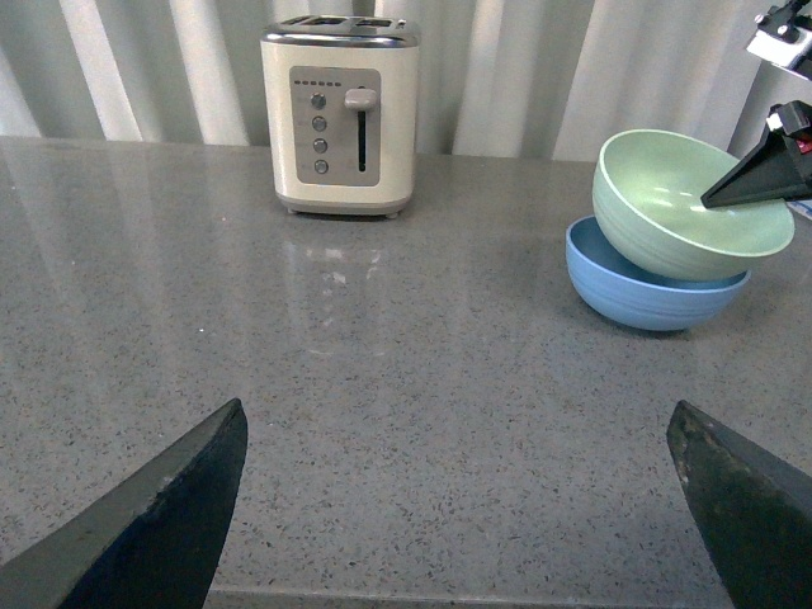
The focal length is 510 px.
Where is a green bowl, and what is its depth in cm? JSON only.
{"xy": [652, 174], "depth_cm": 42.7}
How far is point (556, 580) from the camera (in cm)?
22.7
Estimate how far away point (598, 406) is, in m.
0.32
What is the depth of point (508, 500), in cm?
26.1
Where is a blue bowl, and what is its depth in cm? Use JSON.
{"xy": [641, 298], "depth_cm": 35.0}
